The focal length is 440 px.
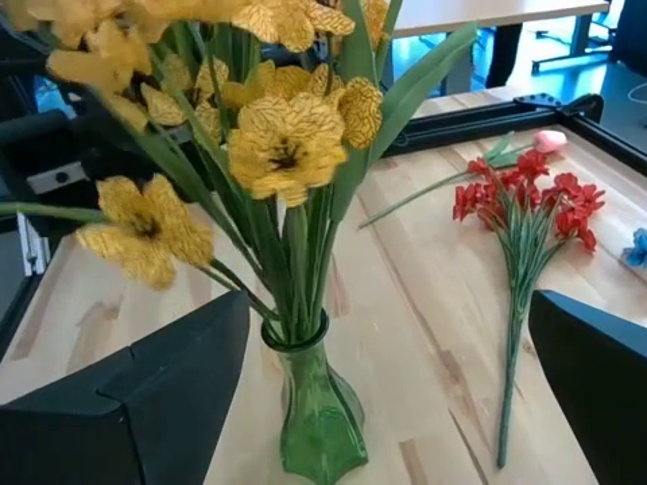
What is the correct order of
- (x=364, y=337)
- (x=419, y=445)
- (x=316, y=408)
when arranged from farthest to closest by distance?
(x=364, y=337) > (x=419, y=445) > (x=316, y=408)

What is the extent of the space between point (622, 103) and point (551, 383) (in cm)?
312.2

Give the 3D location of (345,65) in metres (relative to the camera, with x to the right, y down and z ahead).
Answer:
(0.008, -0.059, 0.146)

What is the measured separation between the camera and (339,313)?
41.2 cm

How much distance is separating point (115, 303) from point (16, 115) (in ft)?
0.837

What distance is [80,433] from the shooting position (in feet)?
0.168

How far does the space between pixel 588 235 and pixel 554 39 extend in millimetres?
3746

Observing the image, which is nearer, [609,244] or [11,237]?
[609,244]

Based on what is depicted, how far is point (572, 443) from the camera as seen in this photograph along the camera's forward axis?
28.6 centimetres

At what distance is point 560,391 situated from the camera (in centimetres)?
9.3

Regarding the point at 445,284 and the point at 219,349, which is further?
the point at 445,284

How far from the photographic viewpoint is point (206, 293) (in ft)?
1.507

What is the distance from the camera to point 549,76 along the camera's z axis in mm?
2969

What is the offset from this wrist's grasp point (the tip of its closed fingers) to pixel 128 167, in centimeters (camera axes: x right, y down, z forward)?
(-11.7, -5.5, 11.9)

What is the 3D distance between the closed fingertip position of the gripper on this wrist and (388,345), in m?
0.278

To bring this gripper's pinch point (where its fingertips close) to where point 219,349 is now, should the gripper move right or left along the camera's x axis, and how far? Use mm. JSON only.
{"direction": "left", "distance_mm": 40}

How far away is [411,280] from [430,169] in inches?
8.92

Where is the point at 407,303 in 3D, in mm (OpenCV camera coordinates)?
(80, 58, 409)

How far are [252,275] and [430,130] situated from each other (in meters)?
0.359

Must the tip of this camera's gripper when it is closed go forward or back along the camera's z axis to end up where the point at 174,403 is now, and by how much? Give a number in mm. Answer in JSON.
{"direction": "back", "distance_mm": 37}

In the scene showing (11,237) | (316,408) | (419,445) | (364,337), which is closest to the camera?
(316,408)

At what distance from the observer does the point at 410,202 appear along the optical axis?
0.540 metres

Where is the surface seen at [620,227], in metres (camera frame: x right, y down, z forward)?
(0.326, -0.017, 0.451)

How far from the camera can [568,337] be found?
8.9cm

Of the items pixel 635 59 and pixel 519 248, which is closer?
pixel 519 248

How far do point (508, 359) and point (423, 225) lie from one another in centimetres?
19.7

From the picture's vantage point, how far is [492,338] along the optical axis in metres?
0.364
